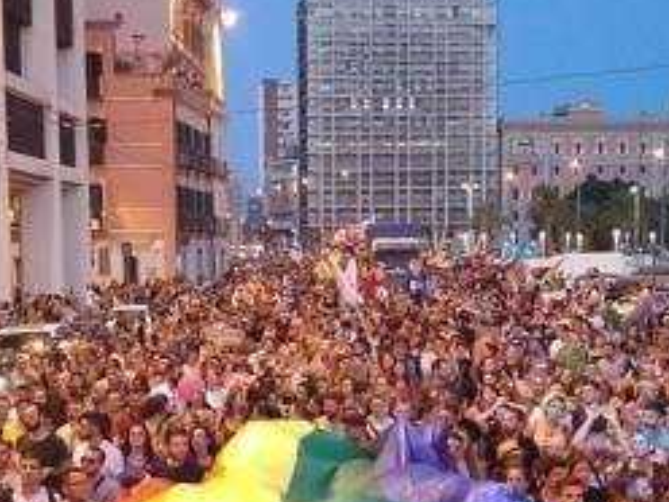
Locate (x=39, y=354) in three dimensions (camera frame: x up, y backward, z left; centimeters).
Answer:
(-145, -2079, 413)

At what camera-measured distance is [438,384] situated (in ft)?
56.5

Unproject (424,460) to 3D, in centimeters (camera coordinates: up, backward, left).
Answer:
(-158, -1130, -68)

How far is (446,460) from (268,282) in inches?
1511

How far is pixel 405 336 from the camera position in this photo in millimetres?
23520

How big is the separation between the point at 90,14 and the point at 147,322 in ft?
144

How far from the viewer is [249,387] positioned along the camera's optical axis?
16.2m

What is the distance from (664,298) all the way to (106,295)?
16463 mm

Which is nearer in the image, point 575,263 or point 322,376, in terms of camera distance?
point 322,376

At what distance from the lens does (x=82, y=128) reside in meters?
53.5

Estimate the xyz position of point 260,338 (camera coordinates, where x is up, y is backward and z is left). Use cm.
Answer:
(-154, -2612, 130)

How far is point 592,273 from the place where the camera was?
2229 inches

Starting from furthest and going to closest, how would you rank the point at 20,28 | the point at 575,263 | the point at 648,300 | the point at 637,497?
1. the point at 575,263
2. the point at 20,28
3. the point at 648,300
4. the point at 637,497

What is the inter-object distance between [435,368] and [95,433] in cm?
740

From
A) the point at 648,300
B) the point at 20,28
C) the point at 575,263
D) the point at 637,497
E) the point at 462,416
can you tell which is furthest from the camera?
the point at 575,263

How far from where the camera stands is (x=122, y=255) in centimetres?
6979

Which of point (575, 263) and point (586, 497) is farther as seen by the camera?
point (575, 263)

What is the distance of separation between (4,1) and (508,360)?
89.7 ft

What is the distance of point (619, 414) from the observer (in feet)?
47.2

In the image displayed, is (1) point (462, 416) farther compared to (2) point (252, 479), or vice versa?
(1) point (462, 416)

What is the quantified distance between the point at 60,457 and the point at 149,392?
447 cm

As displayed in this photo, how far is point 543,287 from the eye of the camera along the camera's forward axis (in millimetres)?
45934

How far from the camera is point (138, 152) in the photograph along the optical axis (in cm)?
7109
